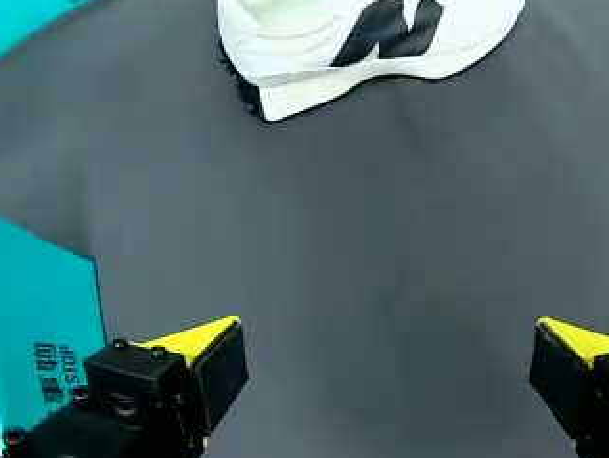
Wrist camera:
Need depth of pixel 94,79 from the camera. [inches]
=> 16.4
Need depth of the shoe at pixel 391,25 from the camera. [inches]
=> 11.0
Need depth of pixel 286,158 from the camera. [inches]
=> 13.2
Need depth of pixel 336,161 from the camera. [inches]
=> 12.9
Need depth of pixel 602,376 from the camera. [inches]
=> 2.5
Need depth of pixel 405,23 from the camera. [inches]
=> 11.1
